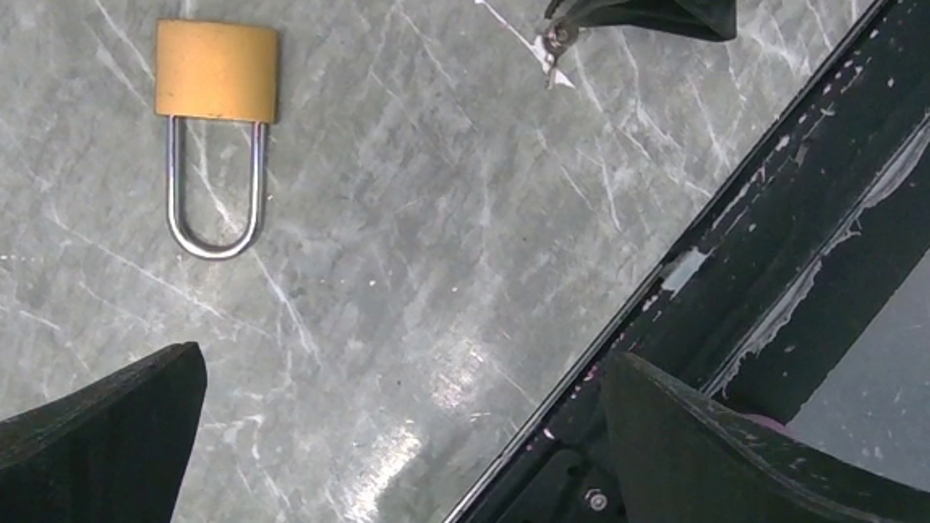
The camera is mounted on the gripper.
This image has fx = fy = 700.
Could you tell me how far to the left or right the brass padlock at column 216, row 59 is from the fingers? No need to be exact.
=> 10 centimetres left
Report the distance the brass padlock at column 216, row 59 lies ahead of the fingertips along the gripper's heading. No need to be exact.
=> 21 centimetres
